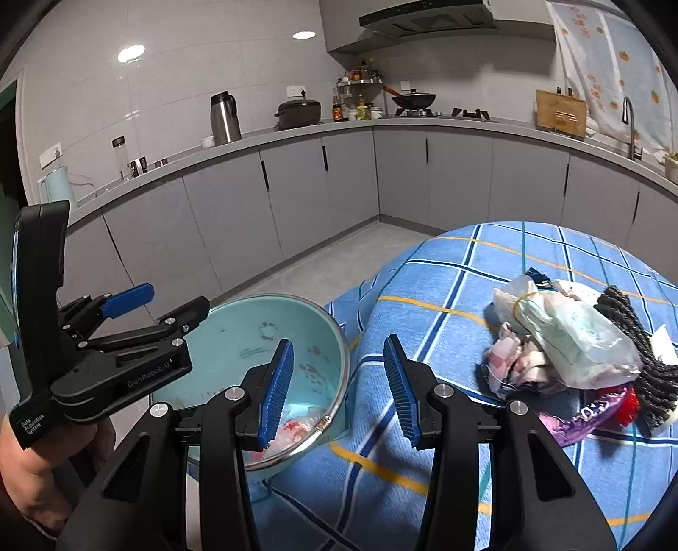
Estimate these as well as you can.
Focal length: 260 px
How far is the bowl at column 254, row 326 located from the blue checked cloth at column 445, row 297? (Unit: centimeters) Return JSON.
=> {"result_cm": 24.5}
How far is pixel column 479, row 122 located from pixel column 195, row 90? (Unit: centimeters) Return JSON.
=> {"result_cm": 167.9}
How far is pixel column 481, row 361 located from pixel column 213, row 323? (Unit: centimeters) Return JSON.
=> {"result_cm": 30.8}
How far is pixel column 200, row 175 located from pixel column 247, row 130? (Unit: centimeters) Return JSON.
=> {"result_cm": 80.7}
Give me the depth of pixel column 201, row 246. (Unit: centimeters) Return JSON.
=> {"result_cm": 109.7}
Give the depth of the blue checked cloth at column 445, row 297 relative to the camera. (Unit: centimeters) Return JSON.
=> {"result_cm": 24.9}
